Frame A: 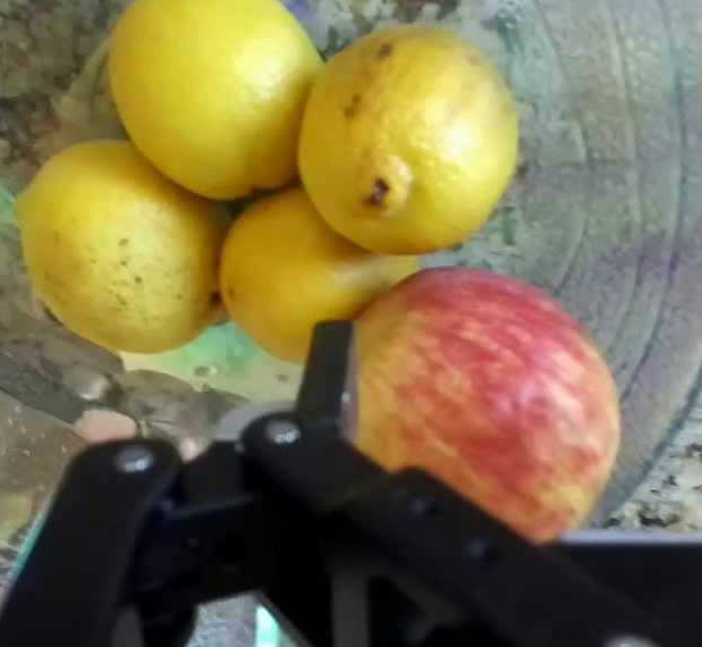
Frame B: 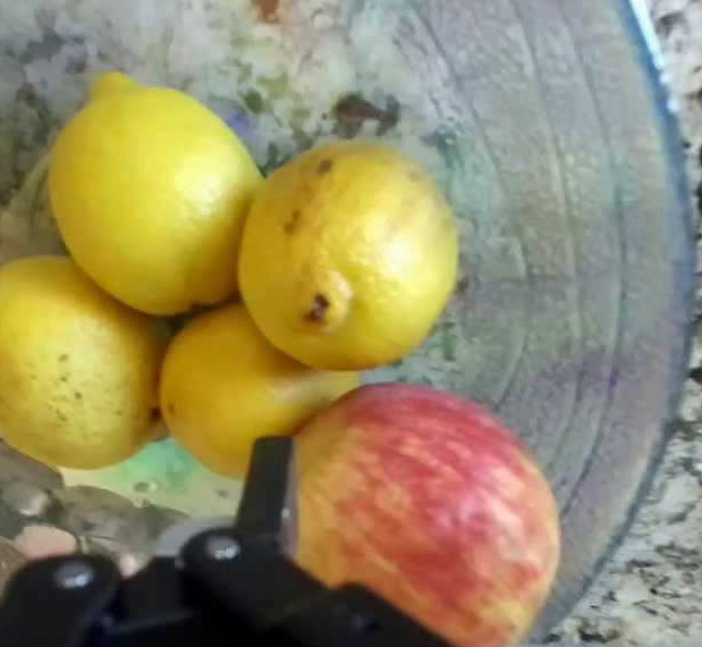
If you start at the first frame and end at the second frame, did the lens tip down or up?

up

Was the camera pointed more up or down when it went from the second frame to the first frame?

down

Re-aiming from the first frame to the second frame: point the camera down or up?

up

